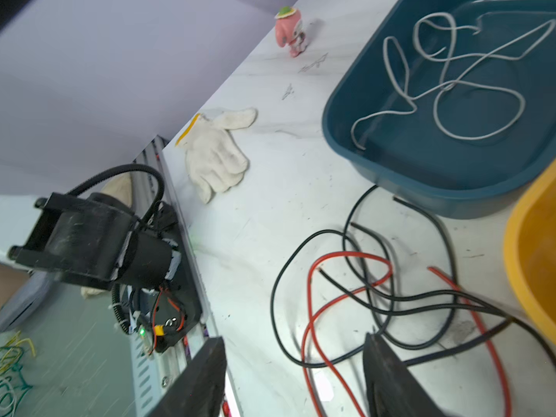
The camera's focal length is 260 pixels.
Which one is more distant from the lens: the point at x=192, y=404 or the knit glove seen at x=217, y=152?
I think the knit glove seen at x=217, y=152.
